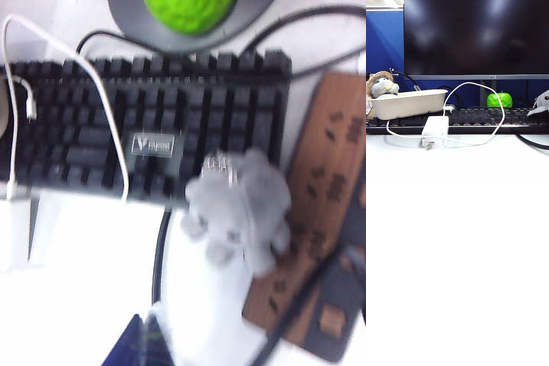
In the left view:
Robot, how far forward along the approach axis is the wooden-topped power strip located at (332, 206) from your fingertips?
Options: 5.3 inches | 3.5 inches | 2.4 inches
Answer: 5.3 inches
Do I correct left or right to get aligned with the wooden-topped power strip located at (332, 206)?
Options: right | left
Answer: right
